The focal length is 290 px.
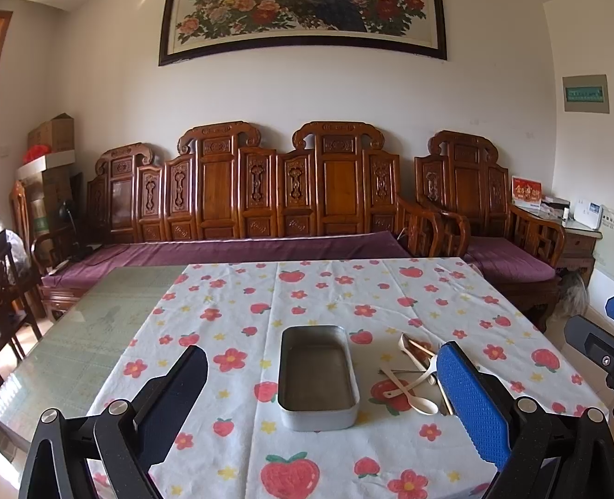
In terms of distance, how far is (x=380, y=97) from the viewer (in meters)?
1.47

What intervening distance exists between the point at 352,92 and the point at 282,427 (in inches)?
64.66

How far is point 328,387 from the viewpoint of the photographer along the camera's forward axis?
1.497 ft

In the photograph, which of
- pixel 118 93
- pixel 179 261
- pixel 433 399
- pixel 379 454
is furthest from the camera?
pixel 118 93

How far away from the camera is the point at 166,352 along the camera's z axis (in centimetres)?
53.8

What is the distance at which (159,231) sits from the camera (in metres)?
1.61

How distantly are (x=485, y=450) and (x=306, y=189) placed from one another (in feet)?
5.15

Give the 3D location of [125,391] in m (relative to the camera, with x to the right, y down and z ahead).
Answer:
(-0.356, 0.265, 0.417)

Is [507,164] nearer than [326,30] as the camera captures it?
No

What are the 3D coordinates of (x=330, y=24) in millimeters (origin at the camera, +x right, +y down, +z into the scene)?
(118, -1343, 1303)

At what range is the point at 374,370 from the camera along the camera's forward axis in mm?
489

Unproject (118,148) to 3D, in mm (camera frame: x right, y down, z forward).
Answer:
(-1270, -690, 1527)

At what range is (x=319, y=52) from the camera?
1387 mm

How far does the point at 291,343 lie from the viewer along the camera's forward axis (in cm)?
54.7

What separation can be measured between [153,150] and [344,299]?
1578 millimetres

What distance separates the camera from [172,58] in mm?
1356

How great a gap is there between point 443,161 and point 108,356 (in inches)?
71.72

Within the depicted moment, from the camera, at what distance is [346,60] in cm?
140.3

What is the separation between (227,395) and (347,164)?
4.544ft

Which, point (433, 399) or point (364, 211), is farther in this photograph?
point (364, 211)

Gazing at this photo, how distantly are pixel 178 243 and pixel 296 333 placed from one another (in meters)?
1.25

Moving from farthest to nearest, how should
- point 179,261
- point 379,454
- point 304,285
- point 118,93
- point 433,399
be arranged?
point 118,93
point 179,261
point 304,285
point 433,399
point 379,454
